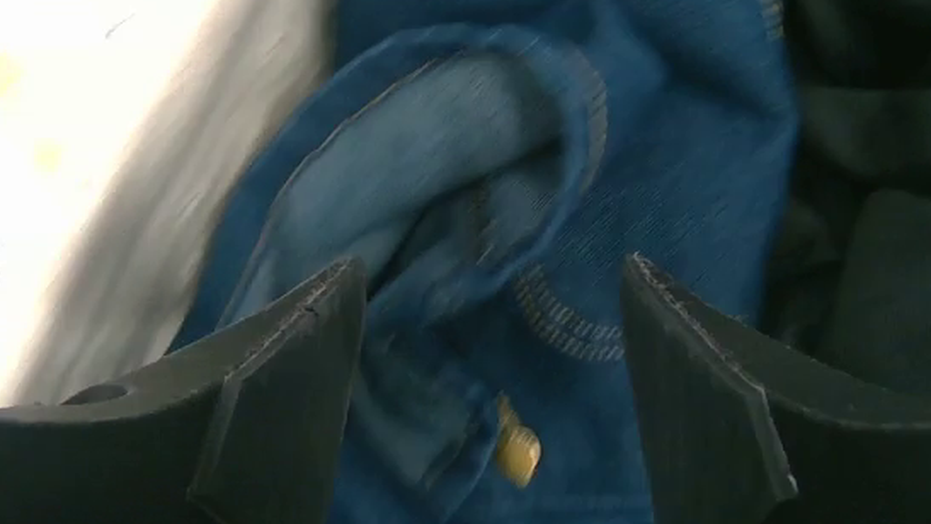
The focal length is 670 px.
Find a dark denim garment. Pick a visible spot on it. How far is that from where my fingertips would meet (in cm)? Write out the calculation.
Where the fingertips would meet: pixel (491, 272), depth ~ 14.9 cm
Dark denim garment: pixel (559, 97), depth ~ 14.8 cm
Ahead = object depth - fingertip depth = 14.8 - 14.9 = -0.1 cm
Right of the fingertips ~ 1.5 cm
Down from the fingertips ~ -3.9 cm
Total distance = sqrt(ahead**2 + right**2 + down**2) = sqrt((-0.1)**2 + 1.5**2 + (-3.9)**2) = 4.2 cm
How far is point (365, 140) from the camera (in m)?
0.188
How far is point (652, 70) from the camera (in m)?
0.193
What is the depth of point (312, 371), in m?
0.100
